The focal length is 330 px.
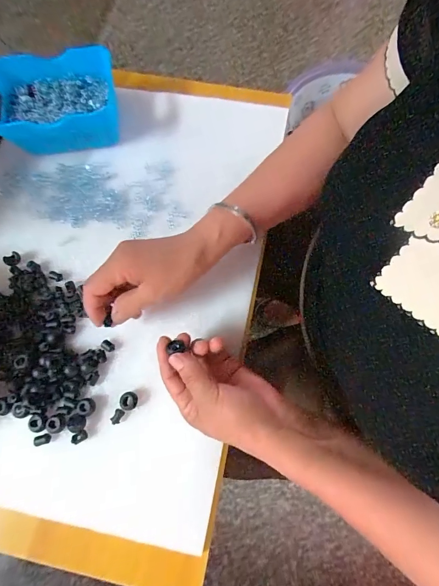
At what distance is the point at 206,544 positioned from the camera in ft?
1.05

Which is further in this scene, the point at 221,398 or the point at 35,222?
the point at 35,222

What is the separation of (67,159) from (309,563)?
0.94 m

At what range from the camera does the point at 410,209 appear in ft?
0.62

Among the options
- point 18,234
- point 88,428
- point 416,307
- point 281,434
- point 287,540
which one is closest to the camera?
point 416,307

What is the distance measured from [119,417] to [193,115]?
38.6 cm

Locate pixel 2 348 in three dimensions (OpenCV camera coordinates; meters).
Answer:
(-0.229, 0.058, 0.357)

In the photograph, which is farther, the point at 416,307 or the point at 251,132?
the point at 251,132

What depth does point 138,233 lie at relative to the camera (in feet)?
1.32

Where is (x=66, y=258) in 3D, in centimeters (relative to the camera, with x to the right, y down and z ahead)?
(-18.3, -4.2, 39.7)

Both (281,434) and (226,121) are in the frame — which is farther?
(226,121)

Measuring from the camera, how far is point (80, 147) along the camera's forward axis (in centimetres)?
42.5

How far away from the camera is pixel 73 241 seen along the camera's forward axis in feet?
1.31

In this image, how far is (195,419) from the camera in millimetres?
301

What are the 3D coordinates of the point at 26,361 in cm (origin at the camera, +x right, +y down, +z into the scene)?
(-20.2, 7.0, 35.2)

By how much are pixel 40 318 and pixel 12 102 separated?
0.27 meters

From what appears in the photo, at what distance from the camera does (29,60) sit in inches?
15.47

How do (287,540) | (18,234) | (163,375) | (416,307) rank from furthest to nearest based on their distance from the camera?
1. (287,540)
2. (18,234)
3. (163,375)
4. (416,307)

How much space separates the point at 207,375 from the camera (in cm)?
29.9

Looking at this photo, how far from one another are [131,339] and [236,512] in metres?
0.61

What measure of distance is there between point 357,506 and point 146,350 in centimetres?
24.5

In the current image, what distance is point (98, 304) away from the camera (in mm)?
309

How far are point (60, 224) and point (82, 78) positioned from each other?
191 millimetres
